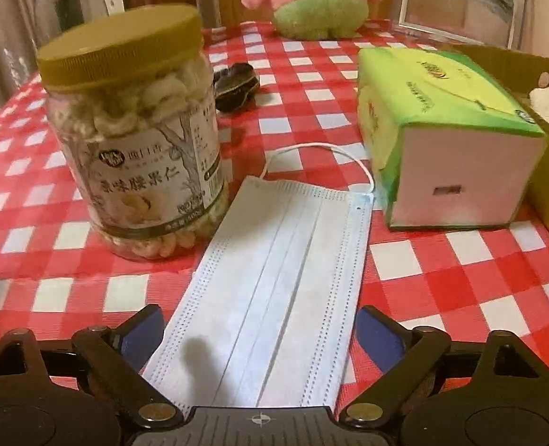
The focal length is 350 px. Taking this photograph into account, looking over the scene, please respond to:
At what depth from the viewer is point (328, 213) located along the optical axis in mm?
234

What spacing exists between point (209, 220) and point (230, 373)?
10.0cm

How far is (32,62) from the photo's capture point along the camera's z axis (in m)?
1.287

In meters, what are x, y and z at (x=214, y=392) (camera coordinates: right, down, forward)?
(-0.029, 0.082, 0.156)

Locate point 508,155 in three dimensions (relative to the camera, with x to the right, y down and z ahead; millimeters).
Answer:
(136, -39, 170)

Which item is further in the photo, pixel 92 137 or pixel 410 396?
pixel 92 137

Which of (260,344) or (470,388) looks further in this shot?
(260,344)

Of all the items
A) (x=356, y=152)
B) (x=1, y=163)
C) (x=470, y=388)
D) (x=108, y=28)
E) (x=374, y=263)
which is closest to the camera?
(x=470, y=388)

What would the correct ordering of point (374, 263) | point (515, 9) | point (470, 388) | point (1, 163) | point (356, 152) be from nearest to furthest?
point (470, 388), point (374, 263), point (356, 152), point (1, 163), point (515, 9)

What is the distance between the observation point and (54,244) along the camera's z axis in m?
0.228

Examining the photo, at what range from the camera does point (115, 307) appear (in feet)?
0.631

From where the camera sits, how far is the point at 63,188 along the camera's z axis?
0.899 feet

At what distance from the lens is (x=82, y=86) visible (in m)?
0.137

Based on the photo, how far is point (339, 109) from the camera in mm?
336

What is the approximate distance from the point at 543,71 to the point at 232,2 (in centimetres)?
53.0

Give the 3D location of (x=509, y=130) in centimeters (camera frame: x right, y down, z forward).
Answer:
(13.0, -5.1, 16.0)

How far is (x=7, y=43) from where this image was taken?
3.864 feet

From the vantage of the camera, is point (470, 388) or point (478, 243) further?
point (478, 243)

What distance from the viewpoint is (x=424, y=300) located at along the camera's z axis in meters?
0.184

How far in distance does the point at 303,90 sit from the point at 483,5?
1.187 ft

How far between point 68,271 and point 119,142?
11.1 centimetres

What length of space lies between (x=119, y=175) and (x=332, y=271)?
13.0cm

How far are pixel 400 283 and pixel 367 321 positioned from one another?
3.02 inches
